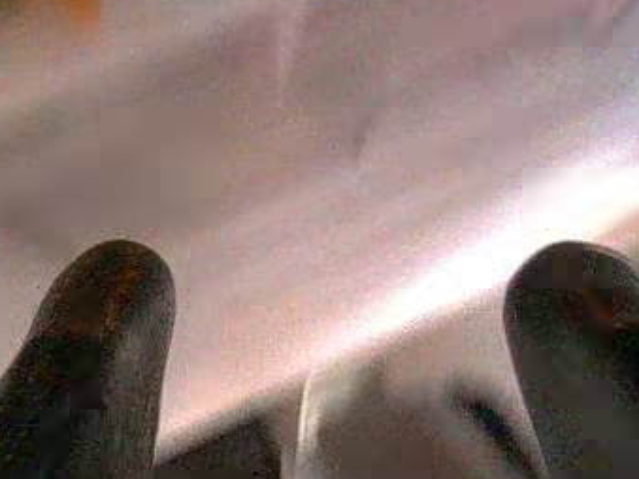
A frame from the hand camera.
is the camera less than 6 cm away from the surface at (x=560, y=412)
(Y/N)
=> N.
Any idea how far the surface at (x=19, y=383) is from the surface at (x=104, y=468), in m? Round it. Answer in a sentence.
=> The surface at (x=19, y=383) and the surface at (x=104, y=468) are 0.01 m apart.
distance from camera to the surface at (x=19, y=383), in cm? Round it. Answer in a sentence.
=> Measured from the camera, the surface at (x=19, y=383) is 7 cm away.
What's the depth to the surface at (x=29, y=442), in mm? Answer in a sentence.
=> The surface at (x=29, y=442) is at a depth of 61 mm.
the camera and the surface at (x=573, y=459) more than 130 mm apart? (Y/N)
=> N.
